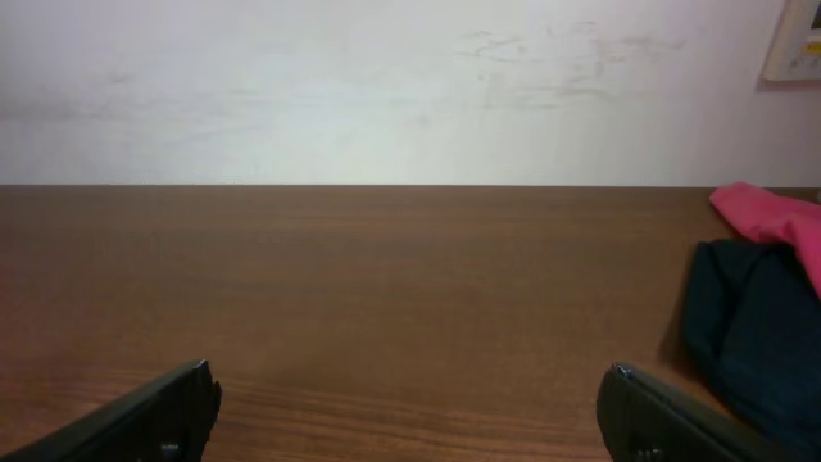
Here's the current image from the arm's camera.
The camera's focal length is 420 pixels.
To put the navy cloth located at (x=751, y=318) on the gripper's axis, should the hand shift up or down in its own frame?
down

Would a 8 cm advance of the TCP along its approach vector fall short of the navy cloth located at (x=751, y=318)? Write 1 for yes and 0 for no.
1

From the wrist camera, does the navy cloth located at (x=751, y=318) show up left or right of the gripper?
right

